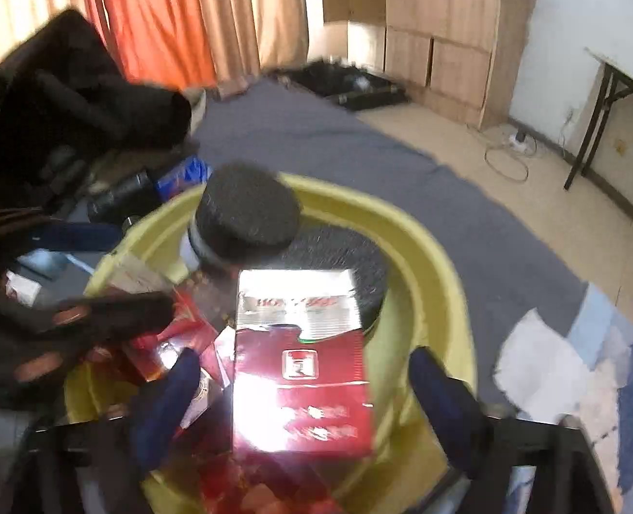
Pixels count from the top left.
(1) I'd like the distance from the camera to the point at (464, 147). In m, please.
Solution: 1.221 m
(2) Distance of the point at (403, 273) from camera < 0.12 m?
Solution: no
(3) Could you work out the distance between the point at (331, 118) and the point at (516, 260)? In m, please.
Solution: 0.283 m
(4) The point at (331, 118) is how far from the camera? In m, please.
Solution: 0.368 m
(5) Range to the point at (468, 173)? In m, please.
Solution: 1.082 m
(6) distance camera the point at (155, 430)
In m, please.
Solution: 0.063 m
